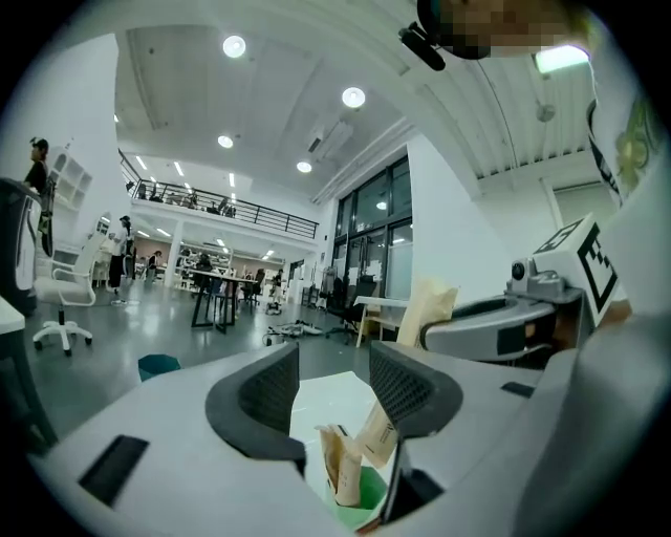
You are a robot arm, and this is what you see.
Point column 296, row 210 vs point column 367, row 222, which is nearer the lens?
point column 367, row 222
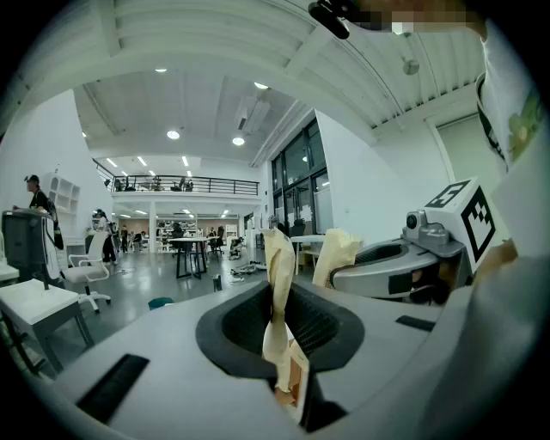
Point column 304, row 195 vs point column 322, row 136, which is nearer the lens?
point column 322, row 136
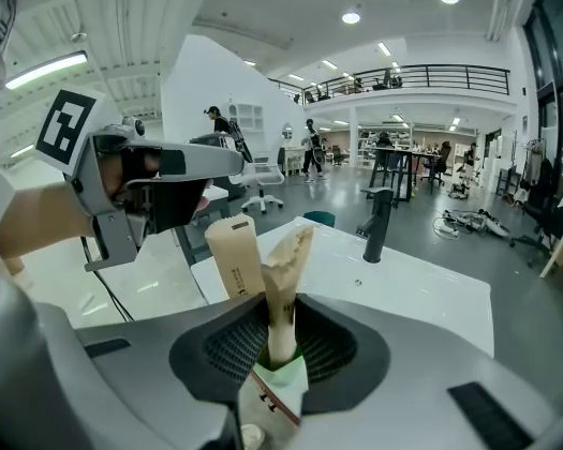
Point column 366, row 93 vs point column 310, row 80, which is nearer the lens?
point column 366, row 93
